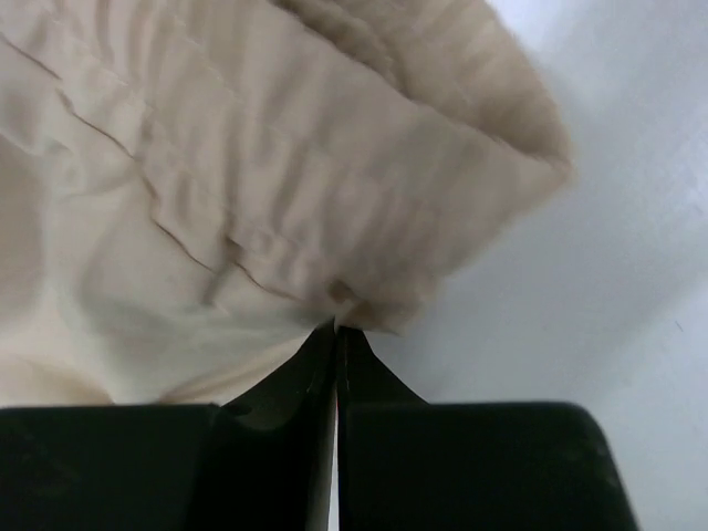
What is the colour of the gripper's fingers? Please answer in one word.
Black
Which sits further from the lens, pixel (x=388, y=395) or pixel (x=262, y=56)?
Pixel (x=262, y=56)
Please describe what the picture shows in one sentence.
The picture shows a close view of dark gripper jaws at the edge of a beige piece of fabric with a gathered band, set against a pale surface.
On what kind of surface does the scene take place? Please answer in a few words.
A plain, pale, smooth surface
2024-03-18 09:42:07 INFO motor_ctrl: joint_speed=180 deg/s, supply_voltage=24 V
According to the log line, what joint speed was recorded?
The recorded joint speed was 180 deg/s.
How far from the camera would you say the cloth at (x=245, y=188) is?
12.9 cm
